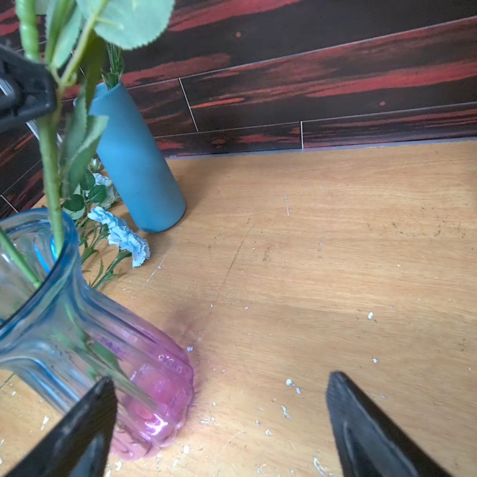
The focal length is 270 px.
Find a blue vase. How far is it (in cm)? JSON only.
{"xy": [130, 154], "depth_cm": 39.1}
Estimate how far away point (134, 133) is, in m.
0.379
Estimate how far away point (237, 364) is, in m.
0.294
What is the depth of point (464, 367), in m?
0.240
